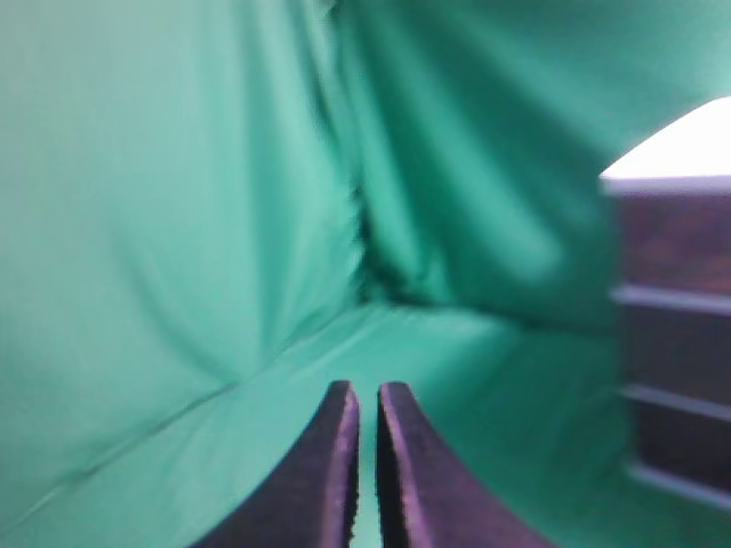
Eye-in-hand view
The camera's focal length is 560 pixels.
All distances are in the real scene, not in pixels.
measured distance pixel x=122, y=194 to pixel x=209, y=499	37 cm.
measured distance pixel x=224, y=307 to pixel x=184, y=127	25 cm.
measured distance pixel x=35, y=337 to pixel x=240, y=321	26 cm.
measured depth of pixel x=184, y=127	72 cm.
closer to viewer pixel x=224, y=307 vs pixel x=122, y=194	Pixel x=122, y=194.
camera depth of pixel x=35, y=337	65 cm.
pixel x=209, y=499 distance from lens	63 cm.
